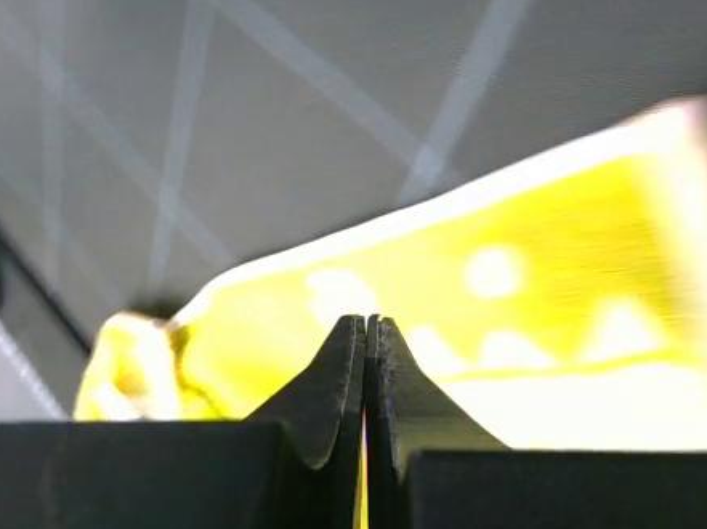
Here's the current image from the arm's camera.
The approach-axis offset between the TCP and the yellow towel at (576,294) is 16 millimetres.
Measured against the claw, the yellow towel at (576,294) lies right.
